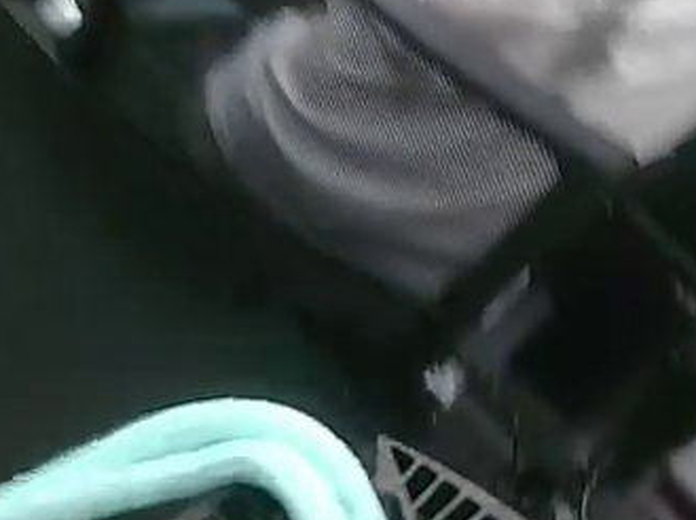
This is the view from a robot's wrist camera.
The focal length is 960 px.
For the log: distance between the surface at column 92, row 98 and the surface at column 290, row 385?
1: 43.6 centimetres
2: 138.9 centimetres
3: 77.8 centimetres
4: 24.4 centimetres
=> 4
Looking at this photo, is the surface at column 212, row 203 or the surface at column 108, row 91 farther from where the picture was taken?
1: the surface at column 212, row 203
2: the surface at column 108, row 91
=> 2
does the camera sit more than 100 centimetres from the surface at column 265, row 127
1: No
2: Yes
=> 1
